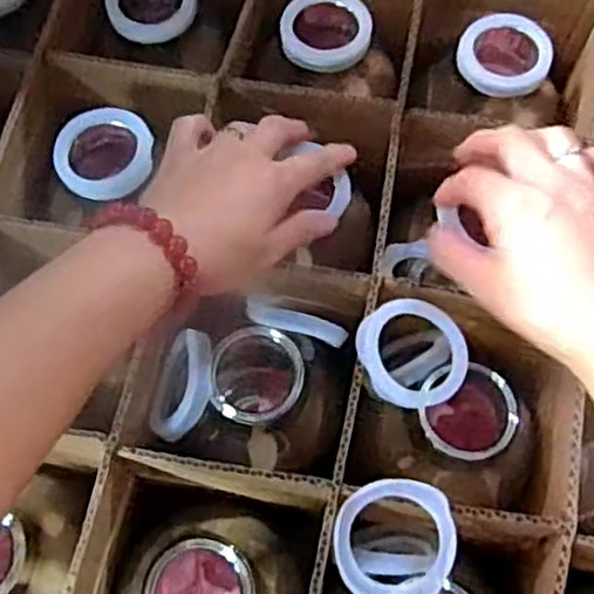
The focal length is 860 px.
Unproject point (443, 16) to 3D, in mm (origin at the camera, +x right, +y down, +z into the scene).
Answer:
(100, -191, 579)

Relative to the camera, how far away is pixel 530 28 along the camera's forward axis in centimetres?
52.4

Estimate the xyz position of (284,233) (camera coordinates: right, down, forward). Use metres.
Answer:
(-0.007, -0.033, 0.443)

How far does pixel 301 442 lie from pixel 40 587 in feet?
0.516

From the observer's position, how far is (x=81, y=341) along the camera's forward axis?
32.9cm

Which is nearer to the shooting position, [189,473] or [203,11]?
[189,473]

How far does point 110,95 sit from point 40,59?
0.153 ft

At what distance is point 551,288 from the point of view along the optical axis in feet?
1.246

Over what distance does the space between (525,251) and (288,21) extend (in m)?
0.232

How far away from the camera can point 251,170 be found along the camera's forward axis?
430 mm

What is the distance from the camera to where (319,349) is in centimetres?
49.5

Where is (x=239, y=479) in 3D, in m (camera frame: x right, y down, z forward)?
(-0.029, 0.091, 0.430)

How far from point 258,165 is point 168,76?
0.132 m

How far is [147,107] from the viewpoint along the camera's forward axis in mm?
534

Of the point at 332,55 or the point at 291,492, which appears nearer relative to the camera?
the point at 291,492

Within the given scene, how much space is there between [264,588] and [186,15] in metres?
0.341

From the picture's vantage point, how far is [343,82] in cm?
55.2

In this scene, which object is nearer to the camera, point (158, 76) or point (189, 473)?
point (189, 473)

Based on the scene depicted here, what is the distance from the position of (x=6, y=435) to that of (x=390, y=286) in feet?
0.751

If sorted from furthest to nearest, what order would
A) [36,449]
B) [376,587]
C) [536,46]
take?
[536,46] > [376,587] > [36,449]

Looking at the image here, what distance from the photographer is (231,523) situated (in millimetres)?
464

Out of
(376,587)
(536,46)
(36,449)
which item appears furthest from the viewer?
(536,46)

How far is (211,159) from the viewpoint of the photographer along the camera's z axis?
0.441m
